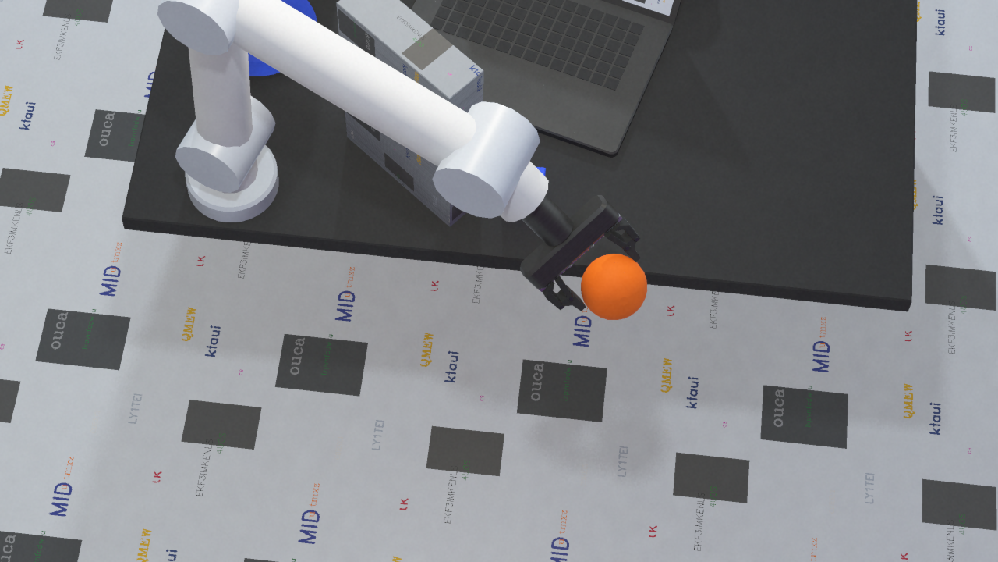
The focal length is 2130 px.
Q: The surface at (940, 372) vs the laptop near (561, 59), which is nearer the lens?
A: the laptop near (561, 59)
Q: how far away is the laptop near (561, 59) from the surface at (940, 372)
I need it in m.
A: 0.99 m
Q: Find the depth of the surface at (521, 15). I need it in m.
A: 2.83 m
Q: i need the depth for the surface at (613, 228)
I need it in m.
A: 2.45 m
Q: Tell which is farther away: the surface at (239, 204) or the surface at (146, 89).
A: the surface at (146, 89)
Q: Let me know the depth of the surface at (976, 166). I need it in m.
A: 3.61 m
